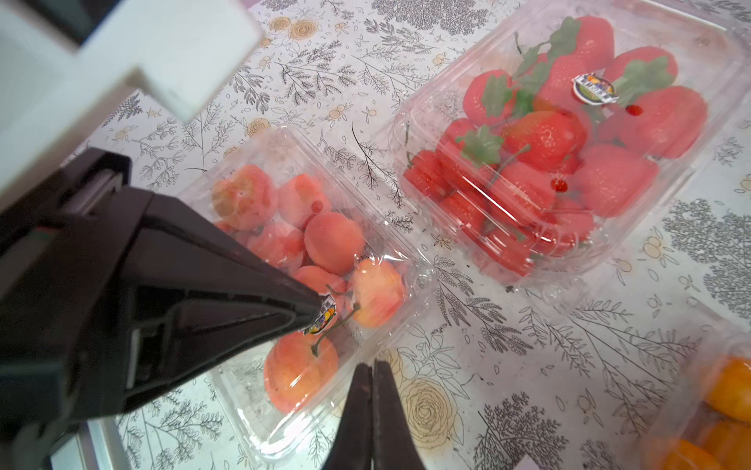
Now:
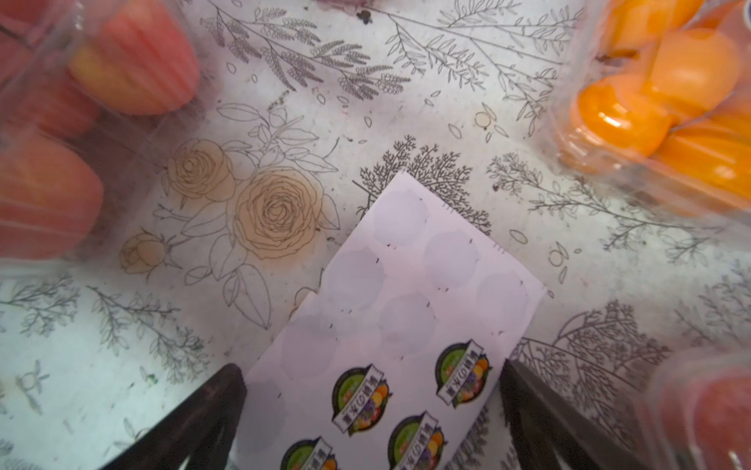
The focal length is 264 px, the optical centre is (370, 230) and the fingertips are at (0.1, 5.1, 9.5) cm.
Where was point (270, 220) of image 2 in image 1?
[419, 416]
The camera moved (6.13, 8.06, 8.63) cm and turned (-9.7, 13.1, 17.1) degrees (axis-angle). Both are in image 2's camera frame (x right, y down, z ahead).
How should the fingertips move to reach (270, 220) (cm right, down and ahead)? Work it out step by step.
Same point in image 1: (419, 416)
Lens distortion: small
With the camera's turn undone = (419, 416) rotated by (9.7, -13.1, -17.1) degrees = (397, 340)
Parallax in x = 397 - 270 = 127 px
Pixels from centre = 397 - 370 = 27 px
Depth = (focal length · move right - pixels from centre · move ahead) / parallax = (264 · 6.13 - 27 · 8.63) / 127 = (1618.32 - 233.01) / 127 = 1385.31 / 127 = 10.9 cm
Right of the camera = (x - centre x) · depth / focal length = (270 - 370) · 10.9 / 264 = -4.1 cm
Down from the camera = (y - centre y) · depth / focal length = (220 - 230) · 10.9 / 264 = -0.4 cm
From the fingertips = (right, down, depth) - fingertips = (-4.1, -0.4, 10.9) - (0.1, 5.1, 9.5) = (-4.2, -5.5, 1.4) cm
Between the fingers? no
